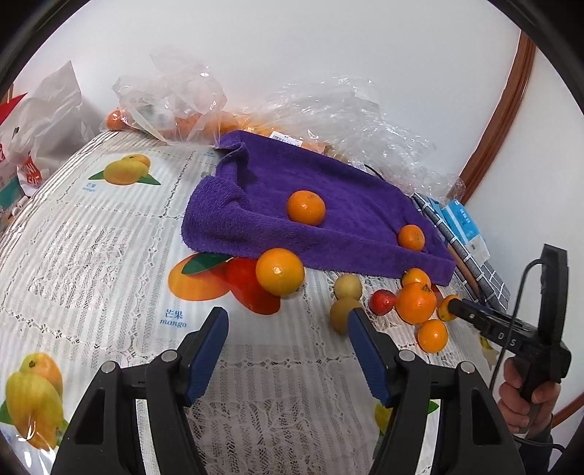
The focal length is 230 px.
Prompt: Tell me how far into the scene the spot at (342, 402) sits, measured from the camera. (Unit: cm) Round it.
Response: Maybe 12 centimeters.

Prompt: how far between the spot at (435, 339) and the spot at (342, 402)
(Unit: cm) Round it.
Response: The distance is about 11 centimeters.

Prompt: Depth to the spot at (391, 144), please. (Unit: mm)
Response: About 455 millimeters.

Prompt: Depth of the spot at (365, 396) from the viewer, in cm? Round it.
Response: 13 centimeters or so.

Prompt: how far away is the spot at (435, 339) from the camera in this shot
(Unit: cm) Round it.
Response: About 16 centimeters from the camera.

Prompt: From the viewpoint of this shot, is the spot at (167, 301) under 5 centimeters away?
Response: Nope.

